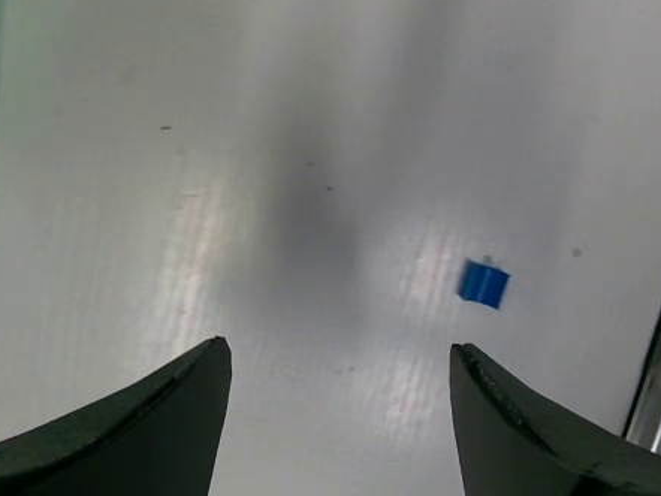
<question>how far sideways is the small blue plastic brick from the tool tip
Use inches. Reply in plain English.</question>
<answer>2.2 in right to line up with the small blue plastic brick.</answer>
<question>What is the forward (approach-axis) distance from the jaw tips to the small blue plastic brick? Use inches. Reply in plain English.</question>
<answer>Approximately 3.0 in.</answer>
